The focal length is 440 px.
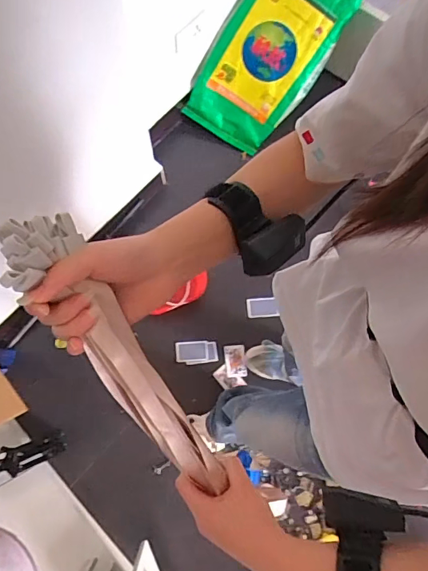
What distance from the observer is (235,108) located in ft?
4.529

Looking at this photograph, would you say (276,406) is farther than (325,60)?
No

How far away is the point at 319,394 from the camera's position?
0.547 m

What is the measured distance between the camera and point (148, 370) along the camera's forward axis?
376mm

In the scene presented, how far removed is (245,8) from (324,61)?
276 mm

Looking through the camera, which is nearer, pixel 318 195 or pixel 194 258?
pixel 194 258

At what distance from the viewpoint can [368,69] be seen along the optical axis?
0.323m

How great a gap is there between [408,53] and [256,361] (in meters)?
1.086

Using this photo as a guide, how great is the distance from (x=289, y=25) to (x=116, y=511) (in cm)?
144.3

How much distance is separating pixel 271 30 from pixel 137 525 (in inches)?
56.74

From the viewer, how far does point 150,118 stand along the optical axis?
1.315 m

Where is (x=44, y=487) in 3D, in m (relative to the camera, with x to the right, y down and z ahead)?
(-0.434, 0.515, 1.128)

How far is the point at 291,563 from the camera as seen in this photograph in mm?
408

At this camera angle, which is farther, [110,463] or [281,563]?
[110,463]

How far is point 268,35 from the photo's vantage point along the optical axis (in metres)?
1.231

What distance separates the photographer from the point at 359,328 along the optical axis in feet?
1.531

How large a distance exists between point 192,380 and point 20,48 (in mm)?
938

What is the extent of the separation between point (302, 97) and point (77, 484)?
1.312 m

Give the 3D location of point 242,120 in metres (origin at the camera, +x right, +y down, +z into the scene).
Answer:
(0.090, -0.523, 1.403)

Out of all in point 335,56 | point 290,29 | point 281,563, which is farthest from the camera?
point 335,56

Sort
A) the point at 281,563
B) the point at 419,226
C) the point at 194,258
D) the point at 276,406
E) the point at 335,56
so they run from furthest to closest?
1. the point at 335,56
2. the point at 276,406
3. the point at 281,563
4. the point at 194,258
5. the point at 419,226

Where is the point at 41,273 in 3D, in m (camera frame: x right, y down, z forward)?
(-0.125, -0.009, 0.316)

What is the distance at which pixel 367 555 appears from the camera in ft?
1.285
